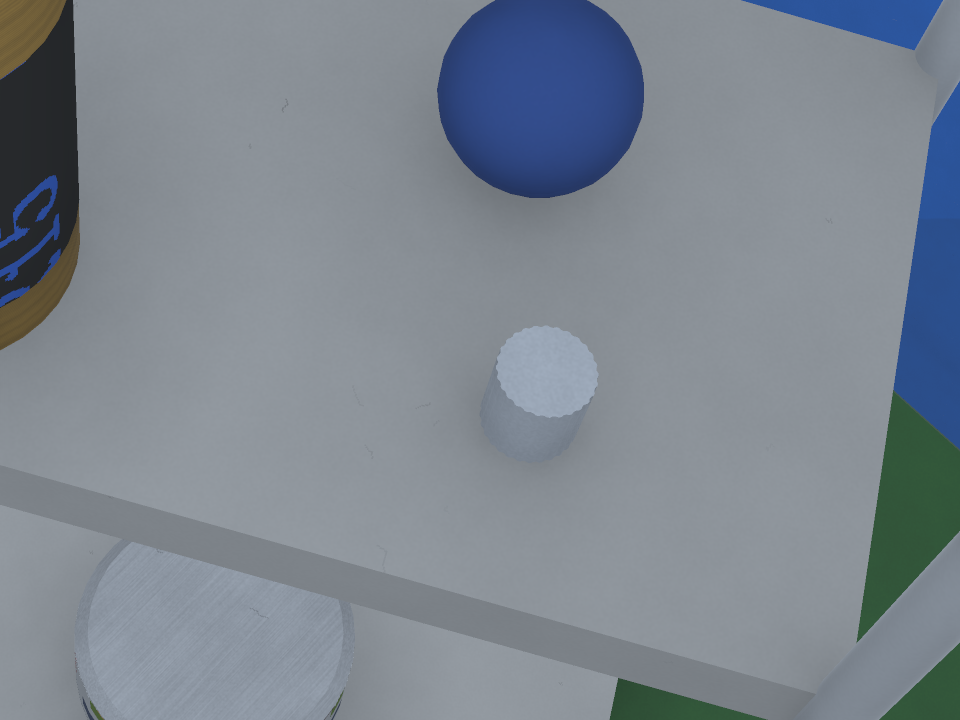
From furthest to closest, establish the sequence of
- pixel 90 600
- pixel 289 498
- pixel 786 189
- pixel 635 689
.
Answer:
pixel 635 689 → pixel 90 600 → pixel 786 189 → pixel 289 498

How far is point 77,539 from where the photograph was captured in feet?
2.142

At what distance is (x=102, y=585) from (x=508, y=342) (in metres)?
0.285

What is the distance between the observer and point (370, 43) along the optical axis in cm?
41.1

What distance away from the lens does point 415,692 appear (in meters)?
0.646

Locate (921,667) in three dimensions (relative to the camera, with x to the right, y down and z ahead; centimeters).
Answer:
(7.2, 5.0, 32.5)

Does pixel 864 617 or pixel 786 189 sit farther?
pixel 864 617

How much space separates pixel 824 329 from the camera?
396 millimetres

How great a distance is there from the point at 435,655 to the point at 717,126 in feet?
0.938

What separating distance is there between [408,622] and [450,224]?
0.943ft

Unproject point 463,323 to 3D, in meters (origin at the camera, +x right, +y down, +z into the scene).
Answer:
(-0.003, -0.007, 0.383)

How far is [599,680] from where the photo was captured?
0.658 meters

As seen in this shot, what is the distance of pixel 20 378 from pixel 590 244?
11.3 centimetres

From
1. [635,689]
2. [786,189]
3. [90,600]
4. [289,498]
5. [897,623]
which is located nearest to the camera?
[897,623]

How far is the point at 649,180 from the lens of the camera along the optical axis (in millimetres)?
406

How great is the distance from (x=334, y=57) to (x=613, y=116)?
0.067m

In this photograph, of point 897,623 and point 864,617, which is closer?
point 897,623

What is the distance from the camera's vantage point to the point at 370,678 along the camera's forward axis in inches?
25.44

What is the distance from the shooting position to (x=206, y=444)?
36.3cm

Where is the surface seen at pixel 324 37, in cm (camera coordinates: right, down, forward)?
(-3.2, -6.6, 41.0)

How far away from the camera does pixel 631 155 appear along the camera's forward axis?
408 millimetres

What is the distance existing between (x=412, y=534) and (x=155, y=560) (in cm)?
27.2

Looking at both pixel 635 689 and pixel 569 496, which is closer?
pixel 569 496
